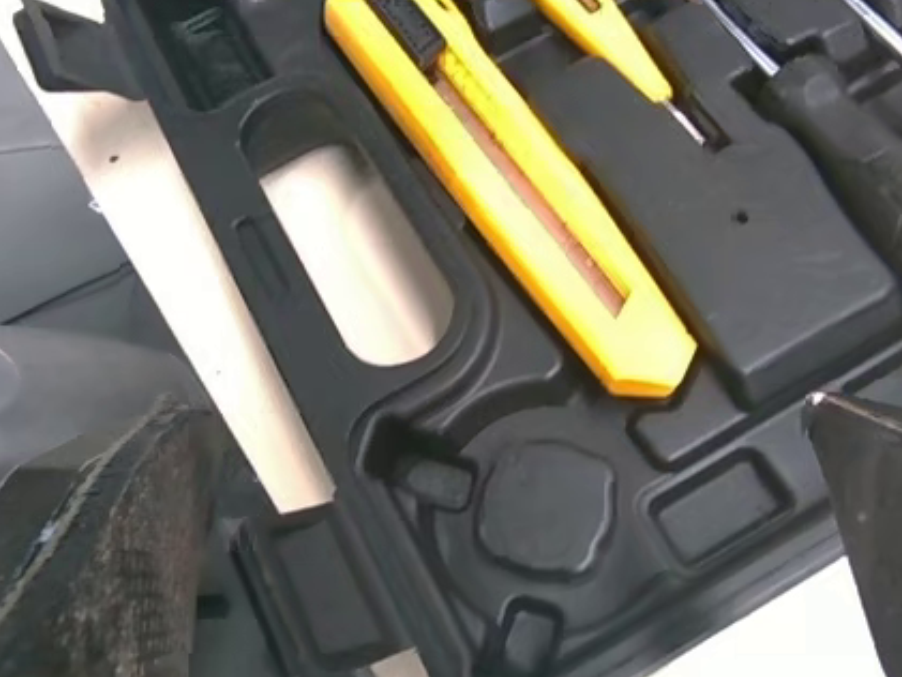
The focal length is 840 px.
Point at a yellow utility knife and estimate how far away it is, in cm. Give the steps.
Pixel: (393, 22)
Opposite edges: (466, 212), (556, 146)
Size in pixels = √((556 - 466)² + (212 - 146)²) = 112 px
True size ≈ 2.6 cm
Distance from the camera = focal length × true size / size in pixels = 840 × 2.6 / 112 = 19.5 cm
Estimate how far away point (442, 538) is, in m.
0.170
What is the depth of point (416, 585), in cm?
15.9
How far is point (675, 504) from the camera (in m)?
0.167
